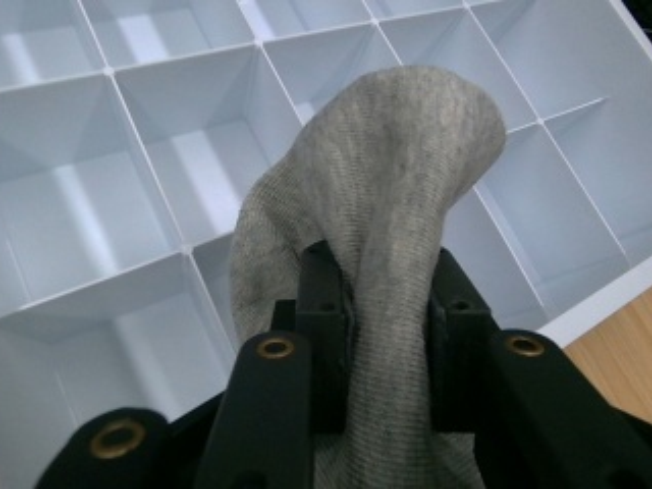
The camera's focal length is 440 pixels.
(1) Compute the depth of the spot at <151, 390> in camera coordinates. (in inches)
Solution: 7.0 in
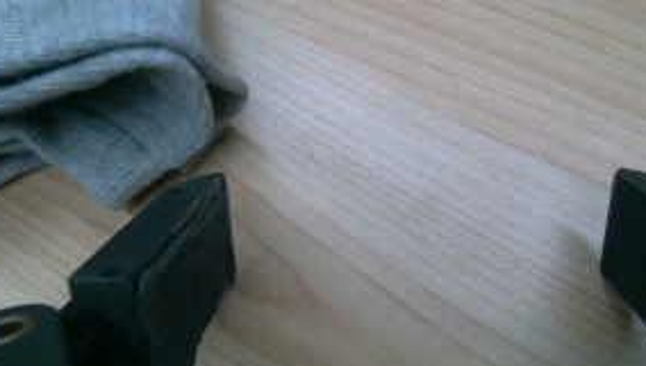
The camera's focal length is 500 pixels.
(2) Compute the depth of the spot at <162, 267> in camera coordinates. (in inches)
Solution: 2.6 in
